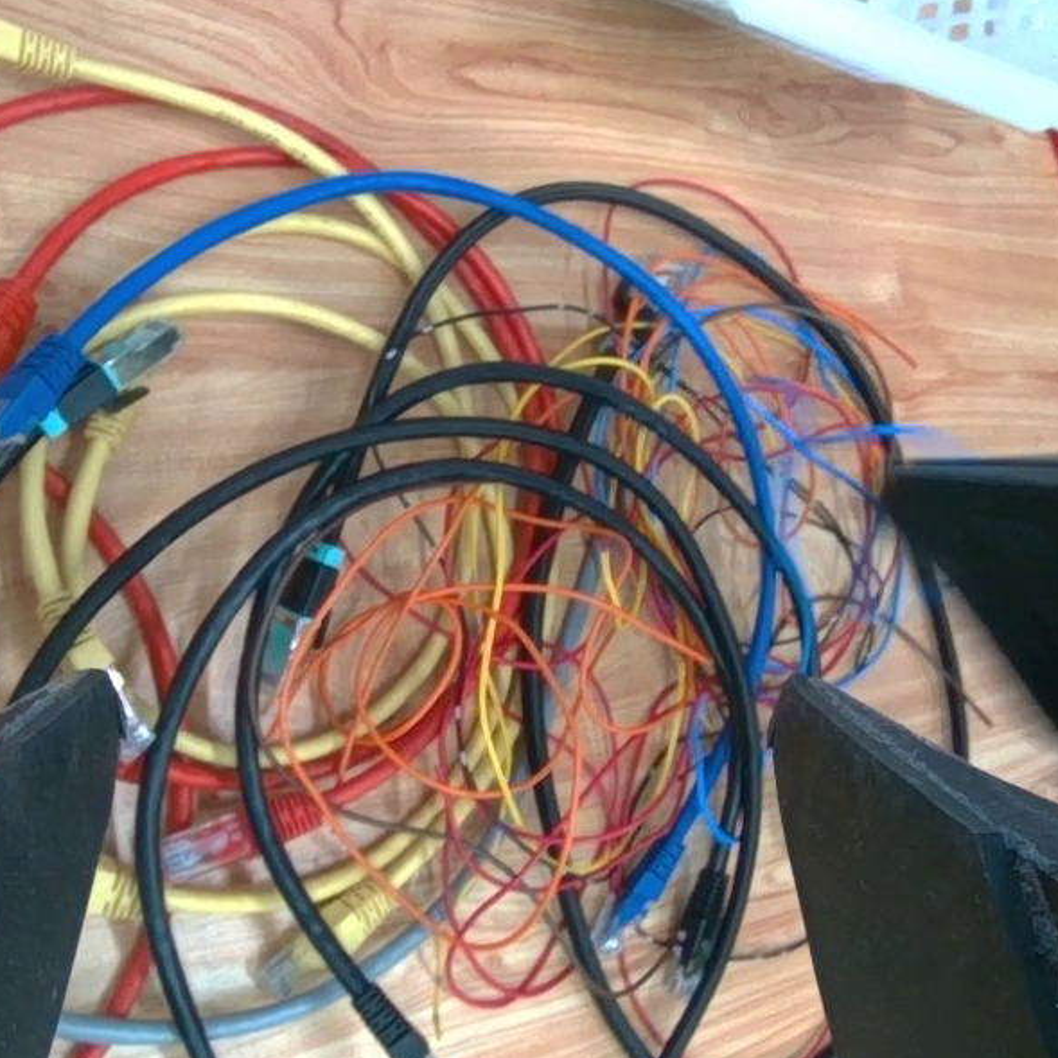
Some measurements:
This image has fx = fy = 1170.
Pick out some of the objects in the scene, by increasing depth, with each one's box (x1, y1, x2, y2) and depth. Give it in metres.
yellow ethernet cable: [16, 293, 445, 769], 0.289 m
yellow ethernet cable: [23, 402, 137, 670], 0.300 m
yellow ethernet cable: [253, 833, 444, 999], 0.324 m
yellow ethernet cable: [22, 212, 523, 668], 0.363 m
blue ethernet cable: [600, 402, 905, 952], 0.370 m

